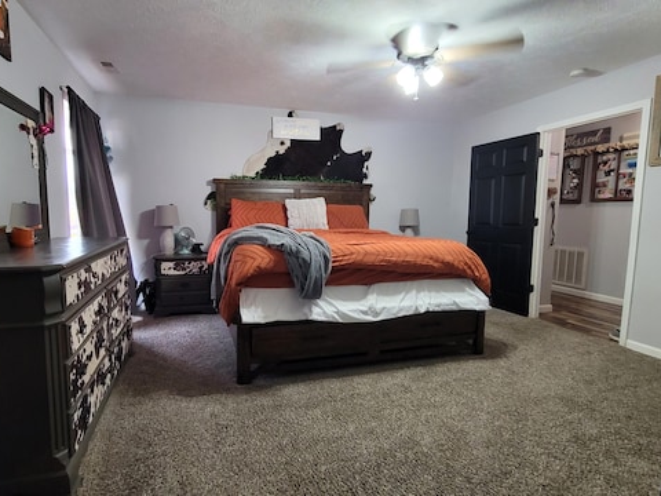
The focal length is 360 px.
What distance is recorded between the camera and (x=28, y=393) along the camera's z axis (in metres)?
1.18

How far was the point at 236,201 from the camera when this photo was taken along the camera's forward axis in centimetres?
390

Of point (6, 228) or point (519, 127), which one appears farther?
point (519, 127)

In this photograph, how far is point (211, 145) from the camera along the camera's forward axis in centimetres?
404

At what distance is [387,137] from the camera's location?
4935 mm

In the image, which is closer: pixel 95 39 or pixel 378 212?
pixel 95 39

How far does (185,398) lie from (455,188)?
4.52 m

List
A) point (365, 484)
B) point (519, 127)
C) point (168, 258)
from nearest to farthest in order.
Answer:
point (365, 484), point (168, 258), point (519, 127)

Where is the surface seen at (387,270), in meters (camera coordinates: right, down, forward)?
(0.37, 0.15, 2.49)

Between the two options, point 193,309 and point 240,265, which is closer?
point 240,265

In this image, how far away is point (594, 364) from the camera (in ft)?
9.30

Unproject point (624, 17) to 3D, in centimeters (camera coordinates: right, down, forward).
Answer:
(178, -142, 245)

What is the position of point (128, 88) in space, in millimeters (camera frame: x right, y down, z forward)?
(-2073, -1628, 3425)

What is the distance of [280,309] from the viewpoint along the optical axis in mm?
2234

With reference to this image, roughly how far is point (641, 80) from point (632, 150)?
2000 mm

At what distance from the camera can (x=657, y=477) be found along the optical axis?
1646mm

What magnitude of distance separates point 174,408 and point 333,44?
2.62 m

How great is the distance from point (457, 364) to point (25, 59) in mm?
3487

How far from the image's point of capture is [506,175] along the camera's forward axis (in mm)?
4324

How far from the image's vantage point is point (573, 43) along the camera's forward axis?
110 inches

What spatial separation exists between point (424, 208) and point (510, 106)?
5.12ft

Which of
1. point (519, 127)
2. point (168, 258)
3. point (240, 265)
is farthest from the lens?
point (519, 127)

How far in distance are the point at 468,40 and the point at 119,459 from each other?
3.27 meters
